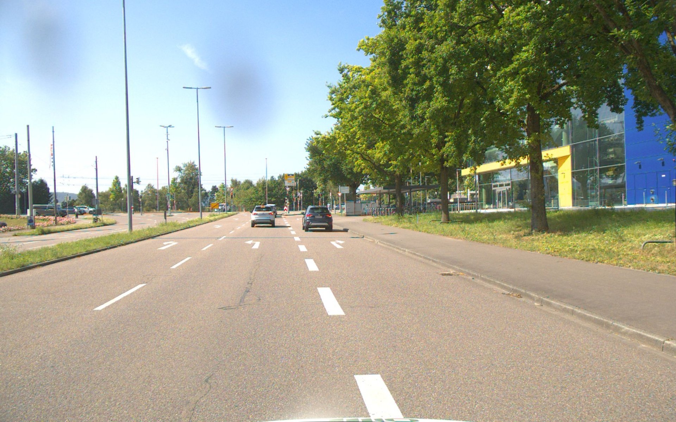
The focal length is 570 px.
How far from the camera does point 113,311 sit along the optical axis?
27.8 ft

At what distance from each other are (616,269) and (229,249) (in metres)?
12.9

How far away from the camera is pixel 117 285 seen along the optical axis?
11.2 metres

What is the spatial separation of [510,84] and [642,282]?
11389mm

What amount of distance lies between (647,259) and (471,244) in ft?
22.5

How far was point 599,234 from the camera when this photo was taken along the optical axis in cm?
1863

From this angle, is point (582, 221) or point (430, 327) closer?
point (430, 327)

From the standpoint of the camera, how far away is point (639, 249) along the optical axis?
1496 centimetres

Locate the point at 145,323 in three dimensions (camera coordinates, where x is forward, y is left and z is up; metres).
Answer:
(7.53, 2.62, -1.47)

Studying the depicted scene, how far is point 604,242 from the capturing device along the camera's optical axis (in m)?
16.4

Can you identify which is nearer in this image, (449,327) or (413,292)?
(449,327)

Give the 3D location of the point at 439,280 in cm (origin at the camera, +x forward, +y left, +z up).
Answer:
(1192, -201, -146)

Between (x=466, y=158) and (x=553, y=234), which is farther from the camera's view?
(x=466, y=158)

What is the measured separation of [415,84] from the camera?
2147 centimetres

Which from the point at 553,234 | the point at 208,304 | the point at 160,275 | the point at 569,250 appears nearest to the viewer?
the point at 208,304

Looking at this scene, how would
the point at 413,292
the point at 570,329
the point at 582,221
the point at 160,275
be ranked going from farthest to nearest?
the point at 582,221
the point at 160,275
the point at 413,292
the point at 570,329

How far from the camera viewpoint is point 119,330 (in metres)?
7.16

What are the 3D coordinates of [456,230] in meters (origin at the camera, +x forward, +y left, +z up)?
(26.02, -5.18, -0.98)

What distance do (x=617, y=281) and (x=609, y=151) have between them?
64.1 meters

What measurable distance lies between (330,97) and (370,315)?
40.8 meters

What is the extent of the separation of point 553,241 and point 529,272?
234 inches

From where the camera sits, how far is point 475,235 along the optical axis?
22.3 meters

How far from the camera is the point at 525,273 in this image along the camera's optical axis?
11764 millimetres
